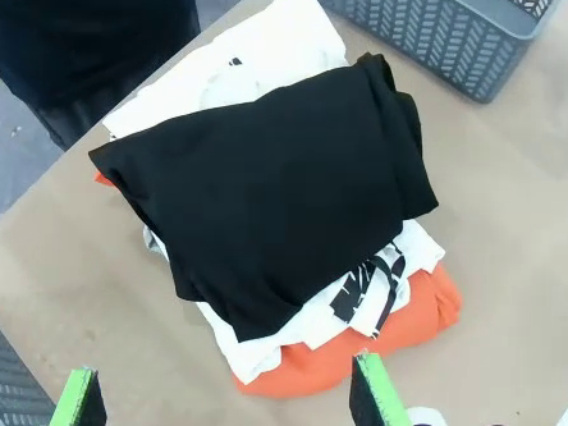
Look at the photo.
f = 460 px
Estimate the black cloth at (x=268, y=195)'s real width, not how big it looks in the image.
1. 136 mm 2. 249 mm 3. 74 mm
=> 1
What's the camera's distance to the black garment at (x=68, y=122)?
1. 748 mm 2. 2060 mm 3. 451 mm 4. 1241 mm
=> 1
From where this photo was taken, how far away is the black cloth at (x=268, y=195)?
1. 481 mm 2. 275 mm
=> 2
